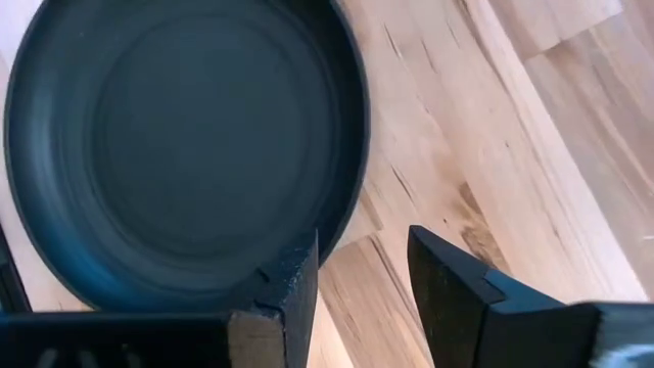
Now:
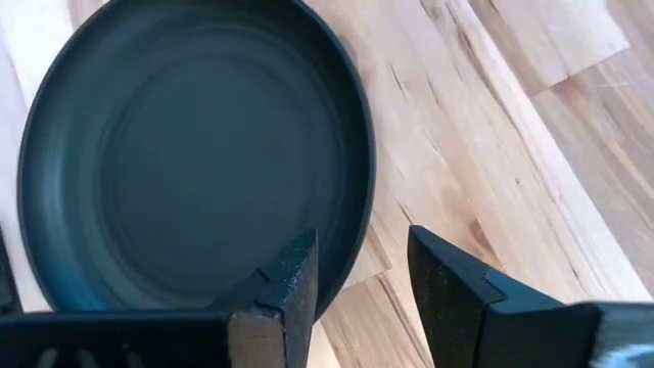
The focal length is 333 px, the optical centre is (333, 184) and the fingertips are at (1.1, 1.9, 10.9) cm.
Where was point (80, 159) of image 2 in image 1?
[68, 119]
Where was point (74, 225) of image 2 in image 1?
[65, 185]
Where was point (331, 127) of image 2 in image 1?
[326, 90]
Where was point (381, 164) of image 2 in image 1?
[375, 126]
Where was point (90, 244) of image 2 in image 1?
[84, 205]
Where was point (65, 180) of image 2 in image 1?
[54, 139]
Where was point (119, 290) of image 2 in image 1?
[116, 253]
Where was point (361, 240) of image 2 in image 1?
[354, 204]
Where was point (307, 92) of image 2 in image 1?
[301, 54]
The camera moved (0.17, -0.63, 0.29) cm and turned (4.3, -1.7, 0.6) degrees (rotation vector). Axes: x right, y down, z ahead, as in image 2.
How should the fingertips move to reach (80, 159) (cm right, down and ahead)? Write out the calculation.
Match in image 1: (68, 119)
Lens distortion: small
Corrected for the turn = (68, 119) rotated by (-4.3, 1.7, -0.6) degrees = (86, 148)
Disparity in y = 148 - 159 = -11 px
Pixels from centre = 148 - 184 = -36 px
Depth = (focal length * move down - pixels from centre * move ahead) / disparity = (333 * (-0.63) - (-36) * 0.29) / (-11) = (-209.79 - (-10.44)) / (-11) = -199.35 / (-11) = 18.1 cm
Right of the camera ≈ -13.9 cm
Down from the camera ≈ -1.4 cm
Offset = (right, down, depth) - fingertips = (-13.9, -1.4, 18.1) - (1.1, 1.9, 10.9) = (-15.0, -3.3, 7.2) cm
Would closing now pinch that exact spot? no
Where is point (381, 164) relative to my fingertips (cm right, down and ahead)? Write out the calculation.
Match in image 1: (375, 126)
Lens distortion: small
Corrected for the turn = (375, 126) rotated by (-4.3, 1.7, -0.6) degrees = (384, 151)
Disparity in y = 151 - 164 = -13 px
Pixels from centre = 151 - 184 = -33 px
Depth = (focal length * move down - pixels from centre * move ahead) / disparity = (333 * (-0.63) - (-33) * 0.29) / (-13) = (-209.79 - (-9.57)) / (-13) = -200.22 / (-13) = 15.4 cm
Right of the camera = (x - centre x) * depth / focal length = (381 - 333) * 15.4 / 333 = 2.2 cm
Down from the camera = (y - centre y) * depth / focal length = (164 - 184) * 15.4 / 333 = -0.9 cm
Offset = (right, down, depth) - fingertips = (2.2, -0.9, 15.4) - (1.1, 1.9, 10.9) = (1.1, -2.8, 4.5) cm
Would closing now pinch that exact spot? no
